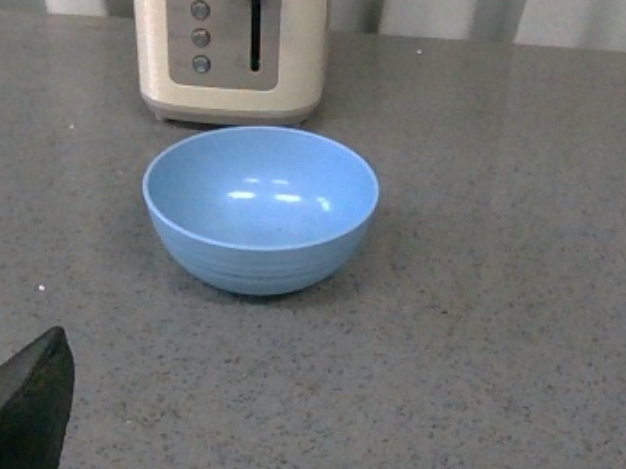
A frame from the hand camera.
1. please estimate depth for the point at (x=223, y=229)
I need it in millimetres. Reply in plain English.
The estimated depth of the point at (x=223, y=229) from the camera is 451 mm.
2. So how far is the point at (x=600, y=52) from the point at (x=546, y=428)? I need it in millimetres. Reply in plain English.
The 3D distance between the point at (x=600, y=52) and the point at (x=546, y=428) comes to 588 mm.
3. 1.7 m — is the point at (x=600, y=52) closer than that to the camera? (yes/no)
yes
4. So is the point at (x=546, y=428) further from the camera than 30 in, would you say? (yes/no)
no
